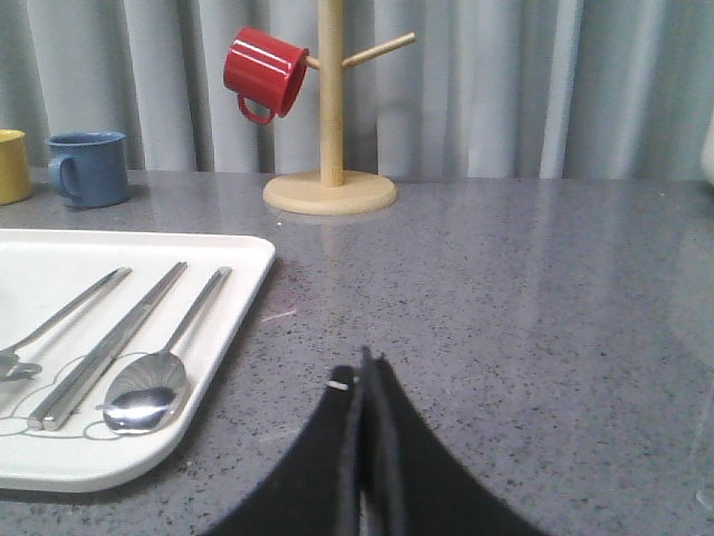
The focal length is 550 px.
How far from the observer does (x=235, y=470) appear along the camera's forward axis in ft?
0.760

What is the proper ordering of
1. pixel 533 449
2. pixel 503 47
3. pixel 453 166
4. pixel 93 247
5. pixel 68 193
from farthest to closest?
pixel 453 166 > pixel 503 47 > pixel 68 193 > pixel 93 247 > pixel 533 449

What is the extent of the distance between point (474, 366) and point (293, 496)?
0.247 meters

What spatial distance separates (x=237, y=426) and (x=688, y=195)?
23.21 inches

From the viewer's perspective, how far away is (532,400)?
27.6 centimetres

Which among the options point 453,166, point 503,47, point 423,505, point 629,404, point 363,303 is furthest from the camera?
point 453,166

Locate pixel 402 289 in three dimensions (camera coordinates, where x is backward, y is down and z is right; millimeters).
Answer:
(-393, 25, 35)

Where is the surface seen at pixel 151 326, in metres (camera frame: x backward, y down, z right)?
(-0.343, 0.044, -0.126)

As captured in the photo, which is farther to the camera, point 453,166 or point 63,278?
point 453,166

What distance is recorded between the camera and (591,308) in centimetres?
36.9

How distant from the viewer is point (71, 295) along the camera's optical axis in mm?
382

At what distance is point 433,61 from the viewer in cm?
66.4

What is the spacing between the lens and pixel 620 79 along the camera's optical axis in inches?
25.84

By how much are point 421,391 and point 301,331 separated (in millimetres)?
90

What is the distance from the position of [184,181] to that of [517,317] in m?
0.470

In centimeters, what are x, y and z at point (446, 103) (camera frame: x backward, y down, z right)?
(-67.7, -18.7, 11.5)

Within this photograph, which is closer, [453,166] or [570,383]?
[570,383]

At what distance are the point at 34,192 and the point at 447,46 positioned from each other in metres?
0.509

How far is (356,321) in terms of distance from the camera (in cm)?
35.1

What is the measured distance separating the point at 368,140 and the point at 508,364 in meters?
0.457

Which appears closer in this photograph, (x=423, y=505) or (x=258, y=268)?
(x=423, y=505)

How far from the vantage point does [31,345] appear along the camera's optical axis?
322 mm

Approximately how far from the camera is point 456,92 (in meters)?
0.675
